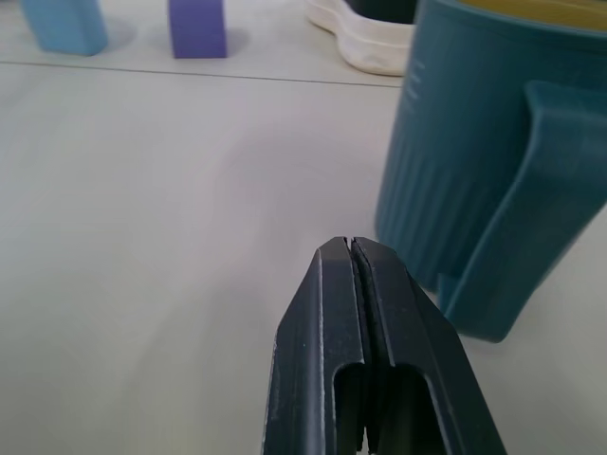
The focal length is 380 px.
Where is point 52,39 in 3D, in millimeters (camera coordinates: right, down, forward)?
(-201, -154, 302)

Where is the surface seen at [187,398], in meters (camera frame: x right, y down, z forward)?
(-0.036, 0.055, 0.119)

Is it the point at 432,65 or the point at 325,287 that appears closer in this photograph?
the point at 325,287

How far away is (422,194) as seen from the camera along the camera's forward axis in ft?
0.44

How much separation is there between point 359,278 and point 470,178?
0.07 metres

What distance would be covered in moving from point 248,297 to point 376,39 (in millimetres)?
249

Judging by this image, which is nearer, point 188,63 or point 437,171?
point 437,171

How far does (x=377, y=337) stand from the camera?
6.0cm

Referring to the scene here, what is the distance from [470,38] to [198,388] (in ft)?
0.44

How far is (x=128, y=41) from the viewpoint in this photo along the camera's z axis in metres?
0.33

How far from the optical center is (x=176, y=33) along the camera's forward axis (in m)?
0.30

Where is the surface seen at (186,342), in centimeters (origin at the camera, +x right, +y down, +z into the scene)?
(-4.0, 4.1, 13.4)

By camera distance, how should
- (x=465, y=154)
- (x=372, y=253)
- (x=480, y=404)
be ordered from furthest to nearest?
(x=465, y=154), (x=372, y=253), (x=480, y=404)

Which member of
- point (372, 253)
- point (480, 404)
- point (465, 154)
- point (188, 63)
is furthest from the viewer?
point (188, 63)

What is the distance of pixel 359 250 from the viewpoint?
8.1 cm

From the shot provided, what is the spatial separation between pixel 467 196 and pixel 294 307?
0.08 meters

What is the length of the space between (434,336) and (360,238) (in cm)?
3.0

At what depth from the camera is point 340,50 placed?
31.9 cm

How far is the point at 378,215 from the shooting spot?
0.573ft

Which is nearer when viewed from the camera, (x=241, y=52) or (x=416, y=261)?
(x=416, y=261)

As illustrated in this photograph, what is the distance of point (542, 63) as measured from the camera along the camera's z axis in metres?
0.09

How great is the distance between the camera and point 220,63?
31.8 cm
